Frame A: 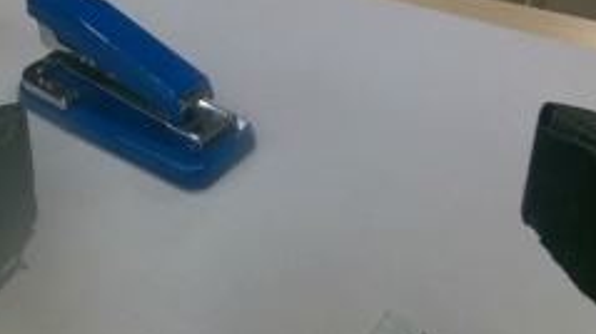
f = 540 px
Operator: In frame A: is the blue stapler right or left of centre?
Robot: left
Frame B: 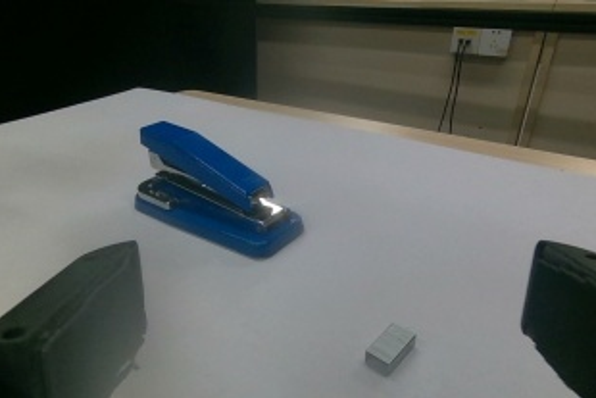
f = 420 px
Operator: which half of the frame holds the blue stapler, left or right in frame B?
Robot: left
